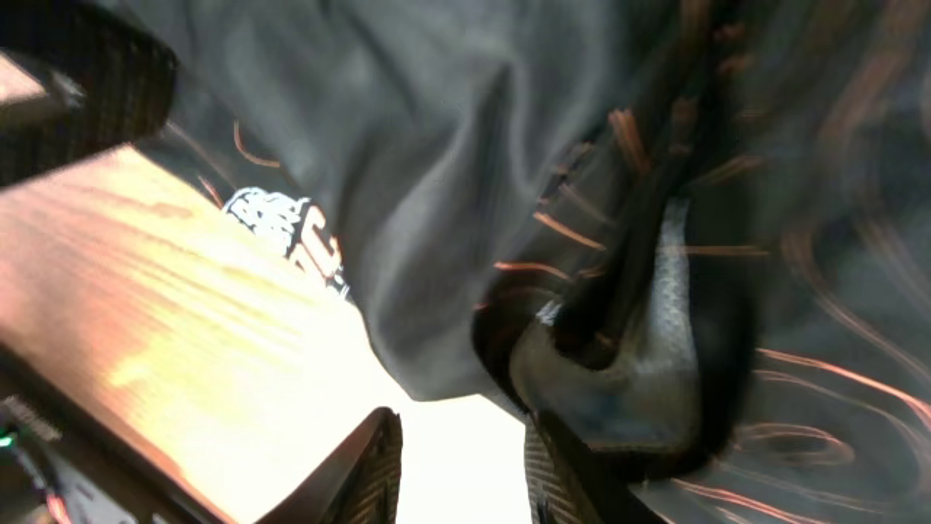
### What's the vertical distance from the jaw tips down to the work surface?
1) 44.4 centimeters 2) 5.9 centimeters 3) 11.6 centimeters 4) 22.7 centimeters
2)

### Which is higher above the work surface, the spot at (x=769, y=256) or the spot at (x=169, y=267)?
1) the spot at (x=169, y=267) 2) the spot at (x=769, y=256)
2)

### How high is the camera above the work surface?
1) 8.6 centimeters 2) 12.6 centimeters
2)

